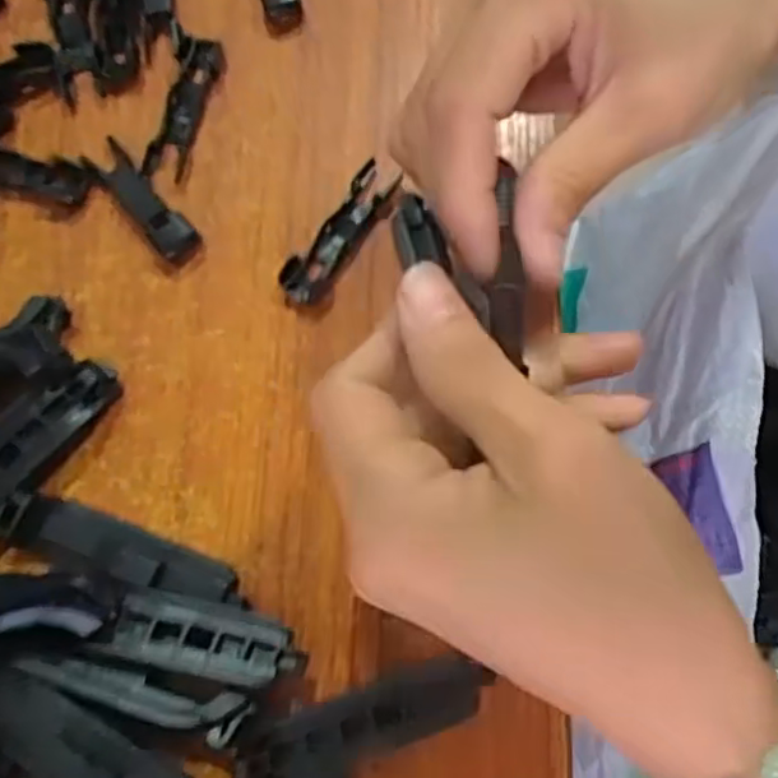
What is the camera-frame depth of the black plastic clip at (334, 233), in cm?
27.2
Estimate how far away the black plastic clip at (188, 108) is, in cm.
28.6
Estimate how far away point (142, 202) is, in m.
0.270
